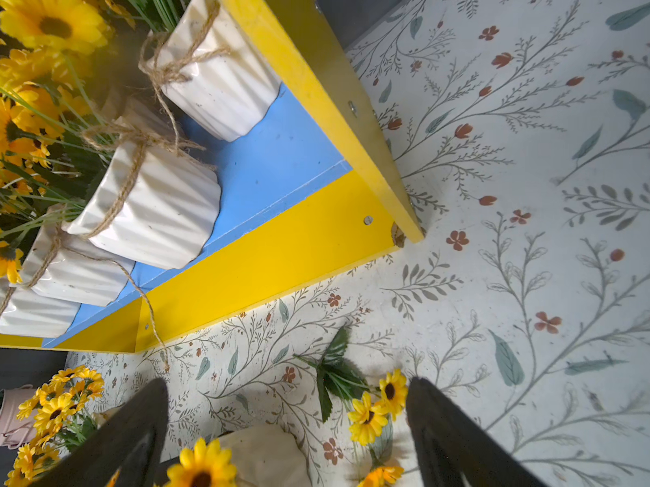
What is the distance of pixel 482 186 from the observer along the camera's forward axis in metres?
0.264

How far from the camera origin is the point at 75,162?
166 millimetres

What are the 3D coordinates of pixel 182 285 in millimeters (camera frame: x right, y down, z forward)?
(-248, 67, 445)

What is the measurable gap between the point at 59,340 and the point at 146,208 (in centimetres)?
33.9

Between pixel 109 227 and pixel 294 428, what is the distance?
245mm

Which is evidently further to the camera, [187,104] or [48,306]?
[48,306]

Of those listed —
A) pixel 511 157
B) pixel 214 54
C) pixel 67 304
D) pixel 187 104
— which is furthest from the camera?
pixel 67 304

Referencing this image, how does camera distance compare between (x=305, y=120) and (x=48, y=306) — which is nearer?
(x=305, y=120)

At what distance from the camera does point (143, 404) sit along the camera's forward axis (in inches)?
2.84

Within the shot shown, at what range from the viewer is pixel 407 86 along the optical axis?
34.2cm

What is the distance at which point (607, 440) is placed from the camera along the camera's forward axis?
7.24 inches

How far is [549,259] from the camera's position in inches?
8.80

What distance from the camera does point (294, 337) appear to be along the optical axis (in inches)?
12.33

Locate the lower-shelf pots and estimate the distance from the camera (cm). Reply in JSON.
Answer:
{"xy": [163, 211], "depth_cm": 17.5}

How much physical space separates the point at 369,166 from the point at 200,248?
139mm

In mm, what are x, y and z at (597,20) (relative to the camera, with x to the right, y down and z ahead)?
(227, -176, 259)

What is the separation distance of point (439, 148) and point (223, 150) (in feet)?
0.711

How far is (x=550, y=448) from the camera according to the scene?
19.3 centimetres
